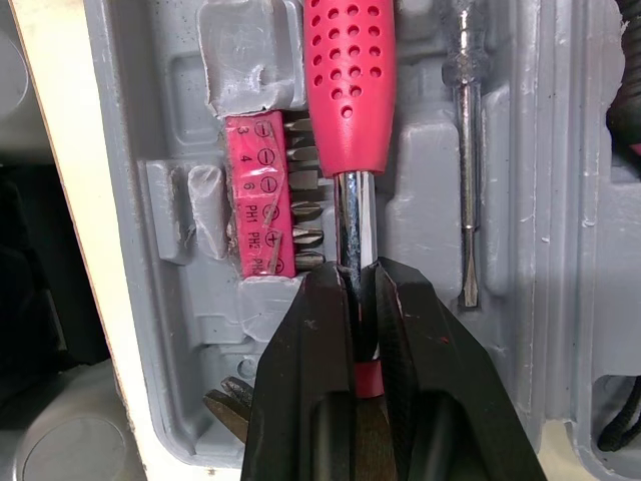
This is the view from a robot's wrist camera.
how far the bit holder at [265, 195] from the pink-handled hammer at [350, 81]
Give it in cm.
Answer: 4.0cm
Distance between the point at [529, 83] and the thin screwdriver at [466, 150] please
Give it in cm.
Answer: 2.1cm
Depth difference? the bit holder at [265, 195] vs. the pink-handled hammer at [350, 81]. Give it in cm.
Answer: 2.3cm
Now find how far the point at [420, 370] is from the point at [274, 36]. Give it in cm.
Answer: 9.1cm
